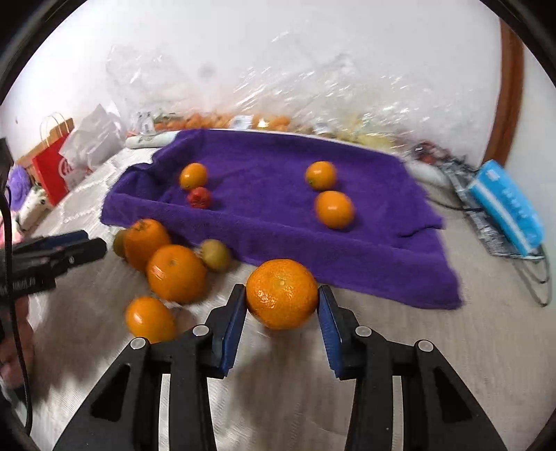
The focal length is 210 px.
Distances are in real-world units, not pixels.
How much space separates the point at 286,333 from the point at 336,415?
0.211 ft

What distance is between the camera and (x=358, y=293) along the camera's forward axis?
15.3 cm

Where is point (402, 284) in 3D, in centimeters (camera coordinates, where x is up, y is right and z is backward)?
(-3.6, 9.1, -14.1)

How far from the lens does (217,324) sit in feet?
0.26

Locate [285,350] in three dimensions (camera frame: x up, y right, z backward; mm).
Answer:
(-72, 2, -121)

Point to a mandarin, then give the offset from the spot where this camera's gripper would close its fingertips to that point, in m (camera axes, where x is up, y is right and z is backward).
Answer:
(282, 293), offset (0.009, -0.001, 0.030)

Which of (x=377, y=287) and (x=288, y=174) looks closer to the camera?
(x=377, y=287)

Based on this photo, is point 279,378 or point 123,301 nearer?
point 279,378

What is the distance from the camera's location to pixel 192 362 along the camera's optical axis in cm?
5.7

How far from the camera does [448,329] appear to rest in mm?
123

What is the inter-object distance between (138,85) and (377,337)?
47.8 centimetres

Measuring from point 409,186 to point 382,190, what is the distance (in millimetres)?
40

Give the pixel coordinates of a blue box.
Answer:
(505,204)

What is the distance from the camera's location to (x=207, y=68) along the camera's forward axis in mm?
334

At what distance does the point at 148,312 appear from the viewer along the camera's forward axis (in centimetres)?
10.5

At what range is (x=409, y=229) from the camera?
177mm

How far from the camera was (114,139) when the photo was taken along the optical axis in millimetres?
417

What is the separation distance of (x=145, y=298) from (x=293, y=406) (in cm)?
11.3

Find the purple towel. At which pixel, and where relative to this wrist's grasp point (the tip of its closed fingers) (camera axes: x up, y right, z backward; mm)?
(278, 239), offset (34, -4, -21)

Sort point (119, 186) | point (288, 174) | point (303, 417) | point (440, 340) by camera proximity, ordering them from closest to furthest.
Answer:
point (303, 417) → point (440, 340) → point (119, 186) → point (288, 174)
